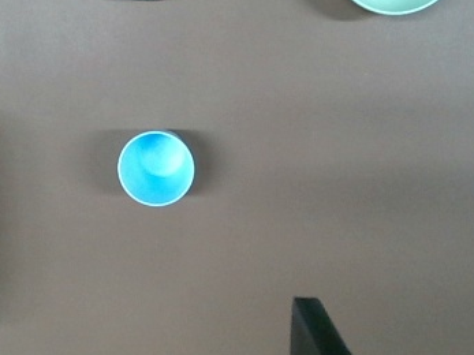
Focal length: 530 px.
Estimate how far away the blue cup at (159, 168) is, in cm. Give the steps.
Actual size ≈ 8.4 cm
Edges: (118, 168), (194, 168)
Size in the image = 194 − 118 = 76 px
Distance = focal length × actual size ÷ size in the image = 530 × 8.4 ÷ 76 = 58.6 cm
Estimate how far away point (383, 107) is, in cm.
59.7
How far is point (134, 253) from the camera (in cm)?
63.8
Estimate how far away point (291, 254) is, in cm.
62.7
